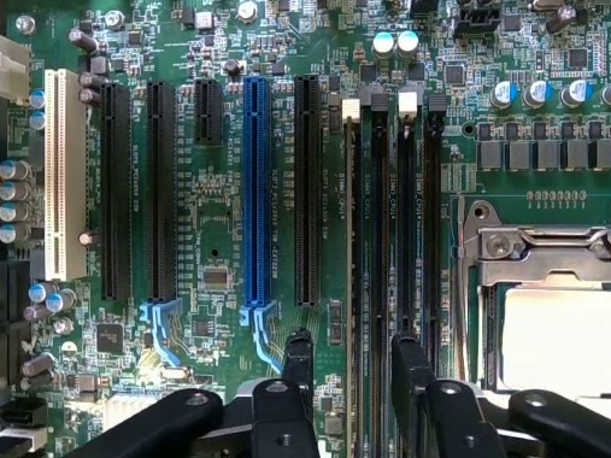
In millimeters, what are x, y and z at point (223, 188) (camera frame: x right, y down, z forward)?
(-34, -17, 199)

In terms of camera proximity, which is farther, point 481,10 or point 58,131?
point 58,131

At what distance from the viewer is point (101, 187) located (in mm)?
197

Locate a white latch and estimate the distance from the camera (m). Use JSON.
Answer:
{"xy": [348, 110], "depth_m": 0.171}

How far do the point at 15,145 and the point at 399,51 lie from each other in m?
0.171

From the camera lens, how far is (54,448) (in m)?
0.213

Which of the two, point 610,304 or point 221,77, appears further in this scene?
point 221,77

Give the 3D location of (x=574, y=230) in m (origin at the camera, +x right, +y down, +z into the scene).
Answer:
(0.101, 0.001, 0.176)

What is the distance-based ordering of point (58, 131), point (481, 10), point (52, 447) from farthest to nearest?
point (52, 447)
point (58, 131)
point (481, 10)

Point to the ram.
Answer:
(351, 222)

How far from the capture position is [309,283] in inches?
7.29

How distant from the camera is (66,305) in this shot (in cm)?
20.5

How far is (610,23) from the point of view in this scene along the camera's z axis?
0.574ft

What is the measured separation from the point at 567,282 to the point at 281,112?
0.421 feet

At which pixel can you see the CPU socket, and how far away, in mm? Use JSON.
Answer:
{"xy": [562, 338], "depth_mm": 174}

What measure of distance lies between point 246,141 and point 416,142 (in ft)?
0.220

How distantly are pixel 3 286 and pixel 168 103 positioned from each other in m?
0.101

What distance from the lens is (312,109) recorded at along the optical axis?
184 millimetres

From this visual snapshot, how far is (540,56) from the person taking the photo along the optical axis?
17.9cm

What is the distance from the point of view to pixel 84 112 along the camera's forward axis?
0.202 meters
